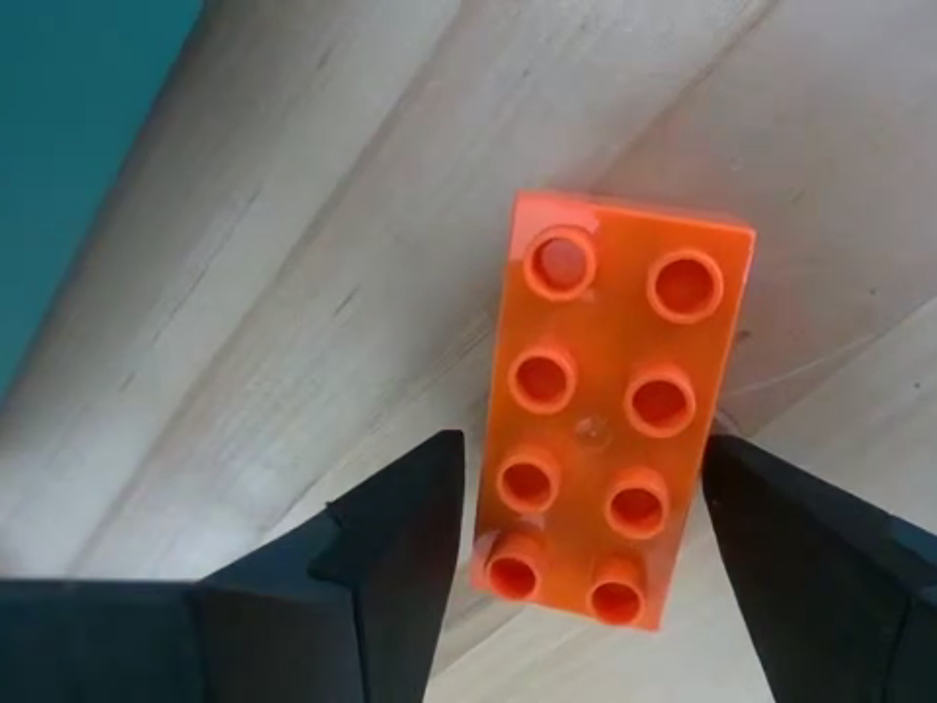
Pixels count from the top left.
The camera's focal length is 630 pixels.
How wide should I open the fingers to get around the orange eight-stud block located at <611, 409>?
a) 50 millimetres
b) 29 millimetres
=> b
